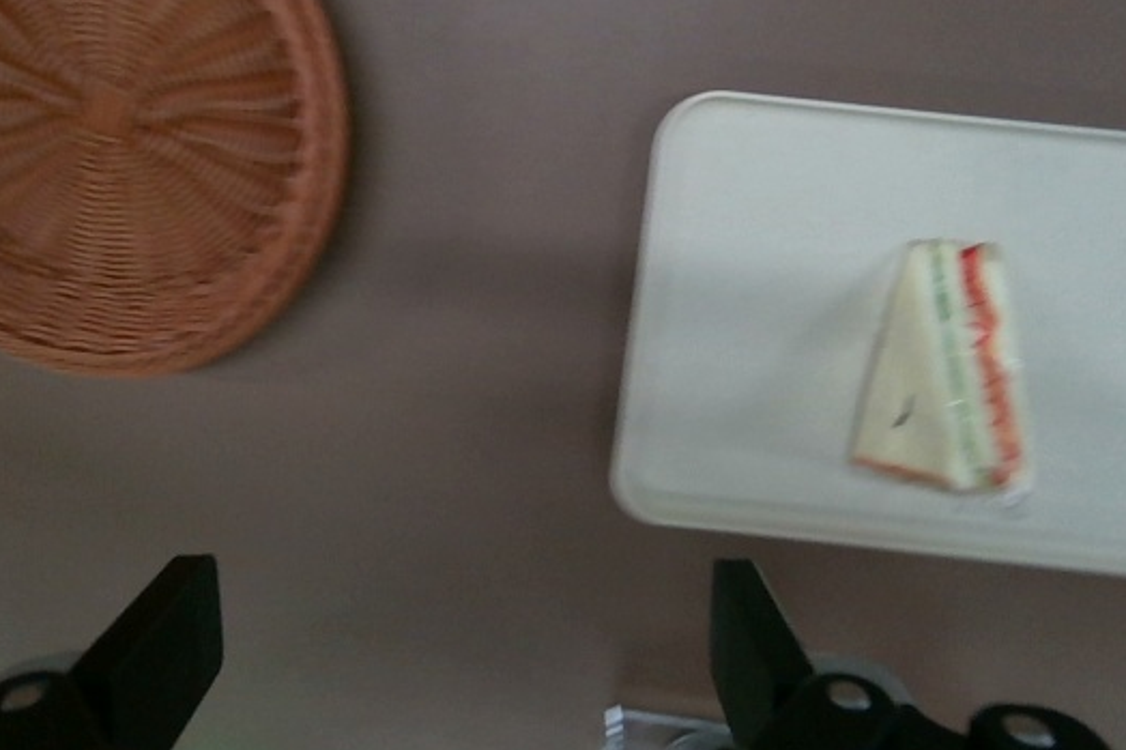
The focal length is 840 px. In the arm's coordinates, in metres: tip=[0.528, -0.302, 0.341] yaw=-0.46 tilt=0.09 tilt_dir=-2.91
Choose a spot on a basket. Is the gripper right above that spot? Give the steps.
Basket: at (95, 99)
Spot straight below the gripper: (549, 260)
Error right in the image ≈ -0.259 m
Error up in the image ≈ 0.095 m
Image right, in the arm's axes = (cos(yaw), sin(yaw)) = (cos(-0.46), sin(-0.46)) = (0.896, -0.444)
Image up, in the arm's axes = (-sin(yaw), cos(yaw)) = (0.444, 0.896)
Move = error right * image right + error up * image up = -0.259 * (0.896, -0.444) + 0.095 * (0.444, 0.896) = (-0.190, 0.200) m
New position = tip + move = (0.528, -0.302) + (-0.190, 0.200) = (0.338, -0.102) m
Distance to move = sqrt((-0.190)^2 + 0.200^2) = 0.276 m
Lined up (within 0.02 m)? 0.276 >= 0.02, so no
